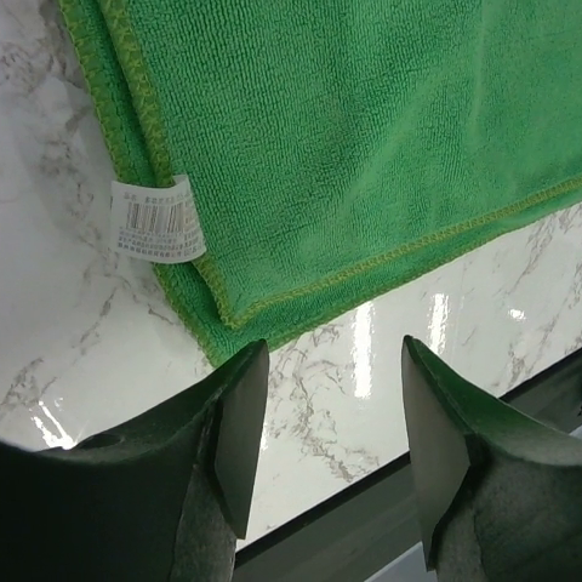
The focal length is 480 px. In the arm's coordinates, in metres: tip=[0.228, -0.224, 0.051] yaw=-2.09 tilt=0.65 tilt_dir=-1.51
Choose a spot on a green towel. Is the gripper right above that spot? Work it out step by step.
Green towel: at (359, 140)
Where the gripper would land: (279, 299)
Offset right in the picture ≈ 0.033 m
Offset up in the picture ≈ 0.053 m
Picture right, in the arm's axes = (cos(yaw), sin(yaw)) = (cos(-2.09), sin(-2.09)) = (-0.496, -0.868)
Picture up, in the arm's axes = (-sin(yaw), cos(yaw)) = (0.868, -0.496)
Move = offset right · picture right + offset up · picture up = 0.033 · (-0.496, -0.868) + 0.053 · (0.868, -0.496) = (0.030, -0.055) m
Goal = tip + move = (0.228, -0.224) + (0.030, -0.055) = (0.258, -0.279) m
Distance to move = √(0.030² + (-0.055)²) = 0.063 m
Lined up (within 0.02 m)? 0.063 ≥ 0.02, so no
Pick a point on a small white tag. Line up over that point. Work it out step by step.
Small white tag: at (154, 221)
Where the gripper would land: (279, 299)
Offset right in the picture ≈ -0.040 m
Offset up in the picture ≈ 0.044 m
Picture right, in the arm's axes = (cos(yaw), sin(yaw)) = (cos(-2.09), sin(-2.09)) = (-0.496, -0.868)
Picture up, in the arm's axes = (-sin(yaw), cos(yaw)) = (0.868, -0.496)
Move = offset right · picture right + offset up · picture up = -0.040 · (-0.496, -0.868) + 0.044 · (0.868, -0.496) = (0.058, 0.013) m
Goal = tip + move = (0.228, -0.224) + (0.058, 0.013) = (0.286, -0.211) m
Distance to move = √(0.058² + 0.013²) = 0.059 m
Lined up already (within 0.02 m)? 0.059 ≥ 0.02, so no
